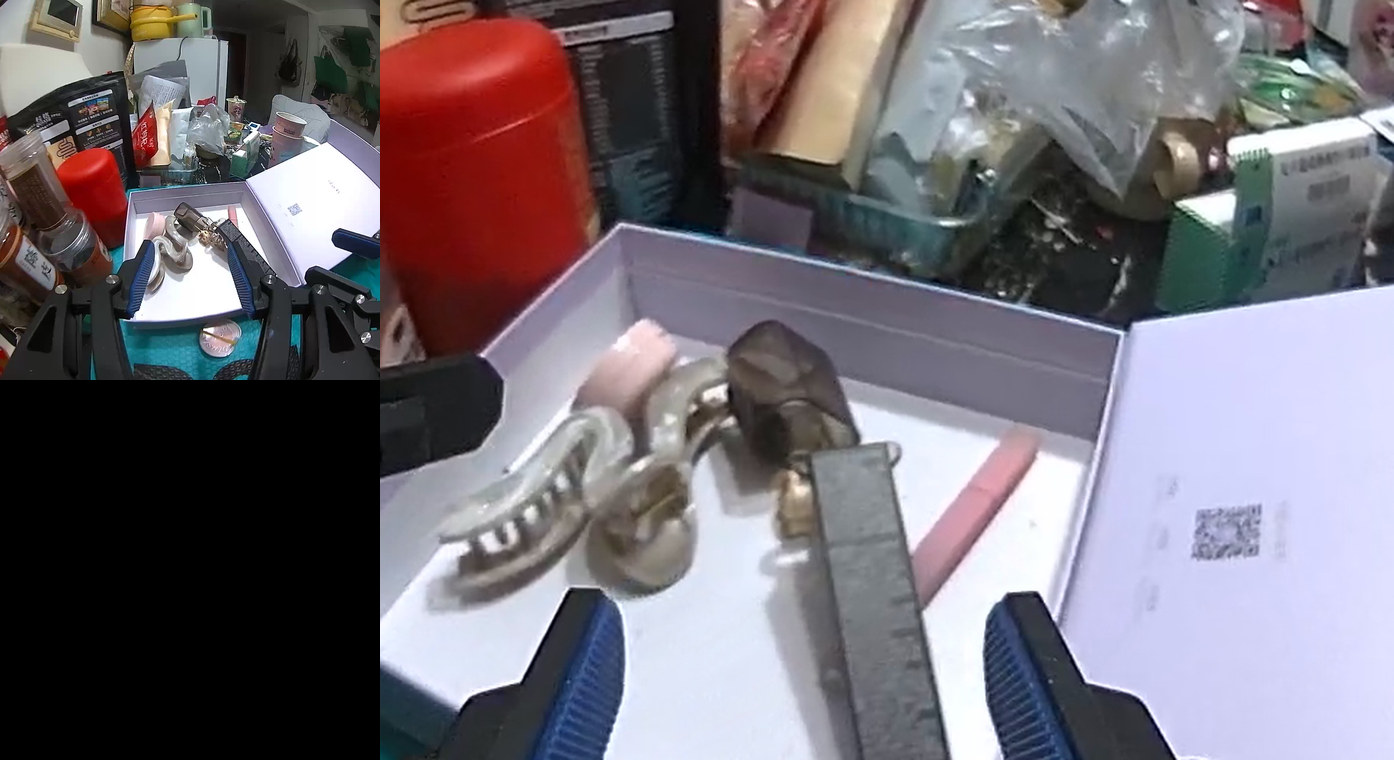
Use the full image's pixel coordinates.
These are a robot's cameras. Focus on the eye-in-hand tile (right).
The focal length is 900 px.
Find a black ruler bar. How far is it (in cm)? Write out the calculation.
Location: (883, 633)
Edges: (837, 648), (925, 631)
Apparent size = sqrt((925 - 837)^2 + (648 - 631)^2) = 90 px
Actual size ≈ 2.5 cm
Distance = focal length * actual size / apparent size = 900 * 2.5 / 90 = 25.0 cm
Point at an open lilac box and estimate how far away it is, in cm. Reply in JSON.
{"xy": [1057, 334], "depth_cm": 32.9}
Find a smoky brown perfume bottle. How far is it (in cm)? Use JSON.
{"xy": [787, 378], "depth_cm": 32.2}
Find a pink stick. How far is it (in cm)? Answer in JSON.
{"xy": [977, 495], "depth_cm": 31.8}
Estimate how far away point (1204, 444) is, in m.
0.247
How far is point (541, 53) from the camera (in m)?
0.324
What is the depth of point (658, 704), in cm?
27.0
